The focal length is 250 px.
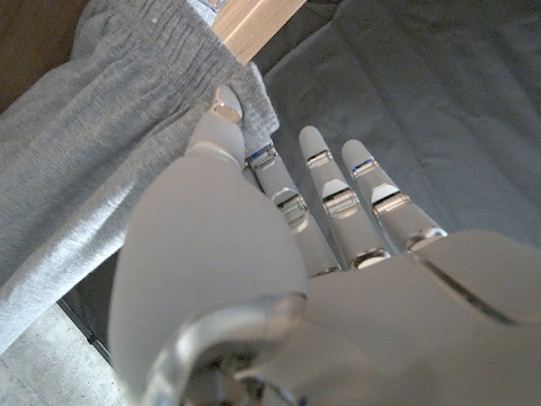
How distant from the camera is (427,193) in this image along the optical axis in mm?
648

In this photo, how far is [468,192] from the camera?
0.637 meters

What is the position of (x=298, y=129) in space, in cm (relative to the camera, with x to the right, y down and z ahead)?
(6.7, -17.2, 65.6)

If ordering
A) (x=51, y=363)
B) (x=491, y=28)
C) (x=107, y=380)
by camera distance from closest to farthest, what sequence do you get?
1. (x=491, y=28)
2. (x=51, y=363)
3. (x=107, y=380)

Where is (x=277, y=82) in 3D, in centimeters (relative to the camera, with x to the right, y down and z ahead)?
(1.5, -27.6, 64.5)

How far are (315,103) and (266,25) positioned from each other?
0.632ft

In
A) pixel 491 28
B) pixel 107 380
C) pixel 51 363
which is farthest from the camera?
pixel 107 380

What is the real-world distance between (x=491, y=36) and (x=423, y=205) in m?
0.352

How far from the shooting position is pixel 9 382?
26.36 inches

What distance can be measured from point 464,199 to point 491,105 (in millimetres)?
195

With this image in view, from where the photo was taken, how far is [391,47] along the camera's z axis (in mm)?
611

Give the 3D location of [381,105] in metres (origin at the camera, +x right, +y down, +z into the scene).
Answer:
(0.262, -0.213, 0.630)

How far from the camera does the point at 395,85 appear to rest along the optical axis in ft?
2.036

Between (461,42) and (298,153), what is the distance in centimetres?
40.8

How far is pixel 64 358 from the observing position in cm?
81.1

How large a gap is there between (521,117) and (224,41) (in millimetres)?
655

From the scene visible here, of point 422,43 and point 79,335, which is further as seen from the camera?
point 79,335

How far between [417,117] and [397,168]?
11.3 cm

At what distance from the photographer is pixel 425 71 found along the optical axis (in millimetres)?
611

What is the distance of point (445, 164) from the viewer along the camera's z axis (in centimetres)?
63.4

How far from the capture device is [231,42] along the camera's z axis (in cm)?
50.4

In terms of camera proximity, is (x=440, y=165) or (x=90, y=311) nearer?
(x=440, y=165)
